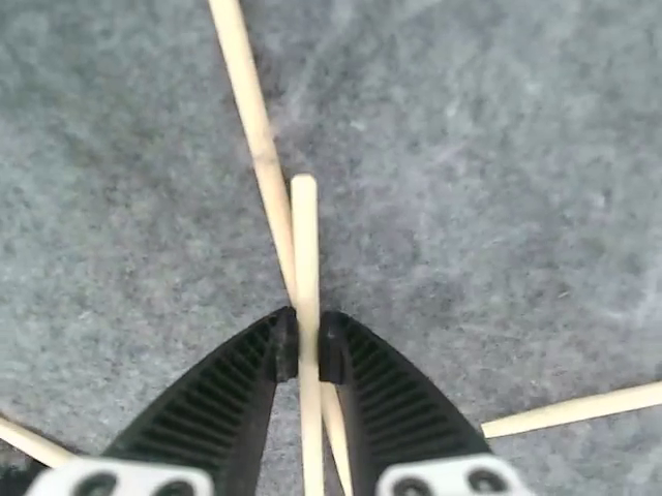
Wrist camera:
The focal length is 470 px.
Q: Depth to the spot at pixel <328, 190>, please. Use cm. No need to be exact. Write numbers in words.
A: Eleven centimetres
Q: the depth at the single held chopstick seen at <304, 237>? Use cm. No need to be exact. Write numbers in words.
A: Eleven centimetres
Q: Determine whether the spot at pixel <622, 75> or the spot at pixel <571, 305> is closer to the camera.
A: The spot at pixel <622, 75>
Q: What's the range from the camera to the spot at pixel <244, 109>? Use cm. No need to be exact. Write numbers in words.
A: Ten centimetres
